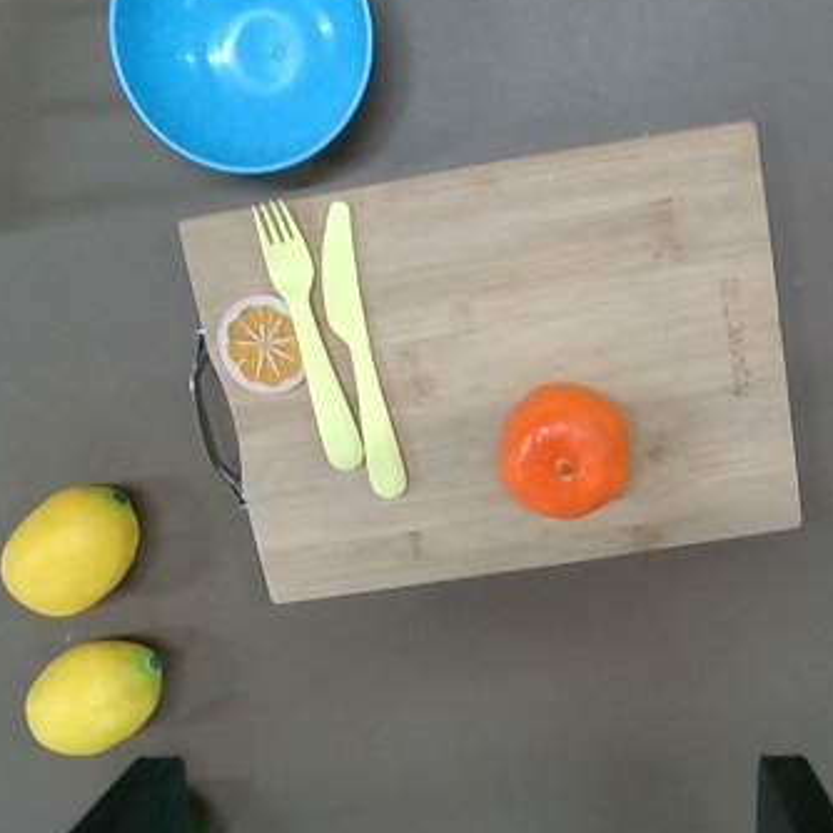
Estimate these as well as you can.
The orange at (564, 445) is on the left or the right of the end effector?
right
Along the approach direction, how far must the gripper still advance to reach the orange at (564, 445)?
about 13.6 inches
